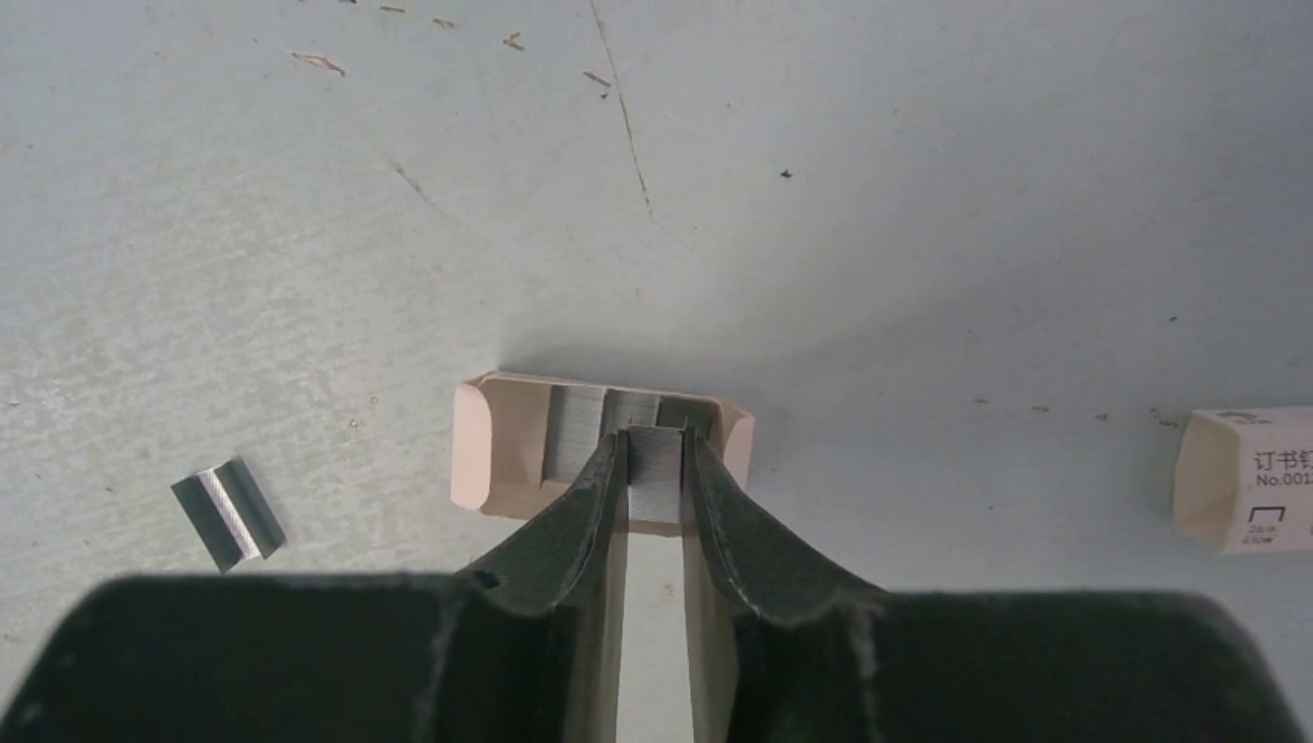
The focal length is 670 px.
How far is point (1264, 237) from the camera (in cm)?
15.0
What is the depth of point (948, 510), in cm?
16.7
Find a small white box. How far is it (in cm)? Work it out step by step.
Pixel: (1242, 499)
Edge pixels: (1243, 410), (1243, 551)
Size in the image = 551 - 410 = 141 px
Physical size ≈ 3.2 cm
Distance = focal length * physical size / size in the image = 670 * 3.2 / 141 = 15.2 cm
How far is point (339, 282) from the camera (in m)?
0.156
